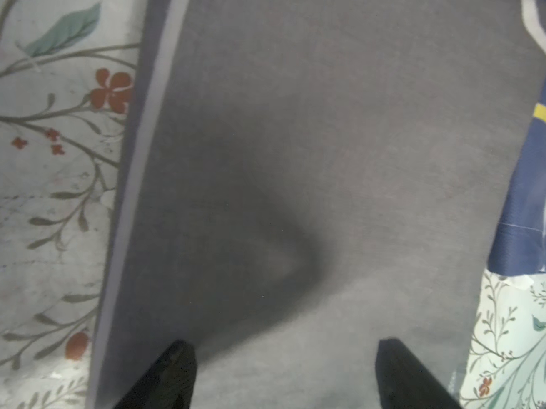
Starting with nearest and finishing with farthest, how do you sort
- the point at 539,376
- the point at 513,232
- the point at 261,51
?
1. the point at 261,51
2. the point at 513,232
3. the point at 539,376

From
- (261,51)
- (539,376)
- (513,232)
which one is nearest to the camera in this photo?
(261,51)

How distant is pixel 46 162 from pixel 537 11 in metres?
0.206

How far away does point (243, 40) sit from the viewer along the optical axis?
9.7 cm

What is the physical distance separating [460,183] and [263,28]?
0.347 feet

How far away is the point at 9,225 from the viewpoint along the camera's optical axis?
99mm

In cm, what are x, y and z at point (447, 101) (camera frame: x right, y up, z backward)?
(7.2, 4.0, -11.2)

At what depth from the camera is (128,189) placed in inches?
4.20

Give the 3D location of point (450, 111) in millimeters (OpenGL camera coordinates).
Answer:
(74, 37, -114)

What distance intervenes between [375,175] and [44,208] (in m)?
0.123

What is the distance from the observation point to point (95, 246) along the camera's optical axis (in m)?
0.110

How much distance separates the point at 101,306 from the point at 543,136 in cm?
24.3

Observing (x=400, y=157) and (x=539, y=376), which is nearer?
(x=400, y=157)

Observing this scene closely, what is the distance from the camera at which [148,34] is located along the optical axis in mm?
101

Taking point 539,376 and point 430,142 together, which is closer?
point 430,142

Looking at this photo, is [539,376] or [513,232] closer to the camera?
[513,232]

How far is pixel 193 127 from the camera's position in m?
0.107

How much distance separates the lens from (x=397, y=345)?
0.278ft

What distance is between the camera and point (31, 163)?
9.9 cm

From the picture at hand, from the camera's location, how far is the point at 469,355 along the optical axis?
0.676 ft

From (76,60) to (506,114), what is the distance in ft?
0.587

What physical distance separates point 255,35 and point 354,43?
0.117 ft

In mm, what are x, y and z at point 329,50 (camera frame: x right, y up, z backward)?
(20, 52, -97)
